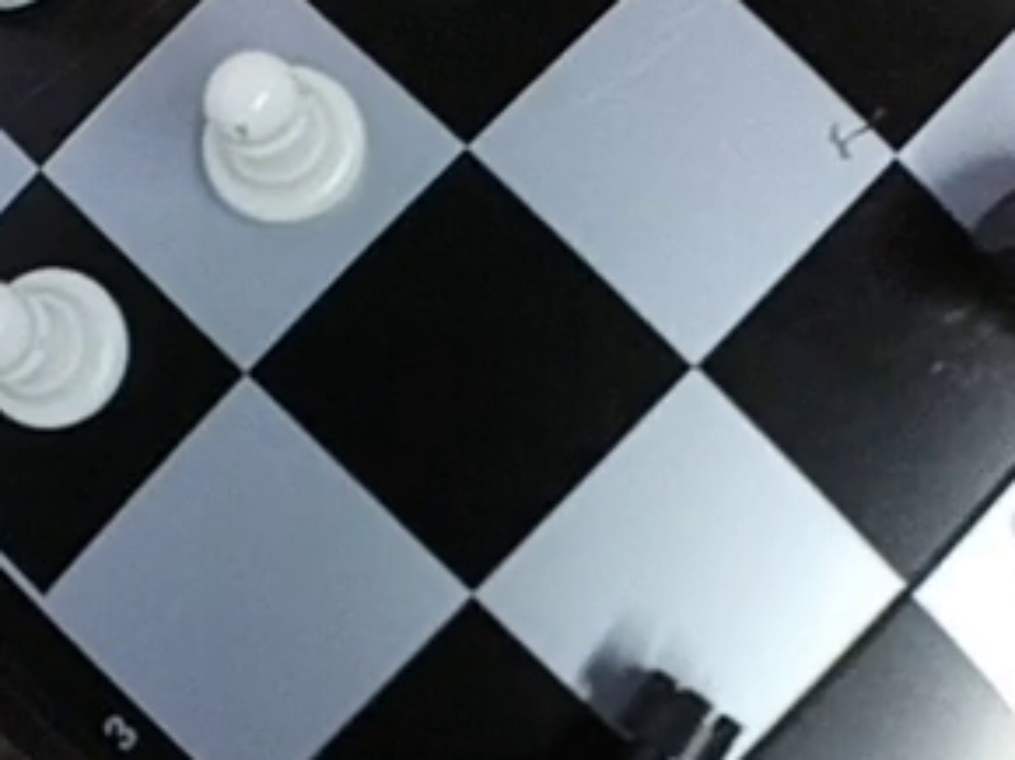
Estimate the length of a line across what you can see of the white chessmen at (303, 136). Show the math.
Real size ≈ 1.6 cm
Edge pixels: (201, 136), (365, 136)
Apparent size = 365 - 201 = 164 px
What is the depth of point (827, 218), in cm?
11.7
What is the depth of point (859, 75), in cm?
11.6
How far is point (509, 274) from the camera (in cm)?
11.8
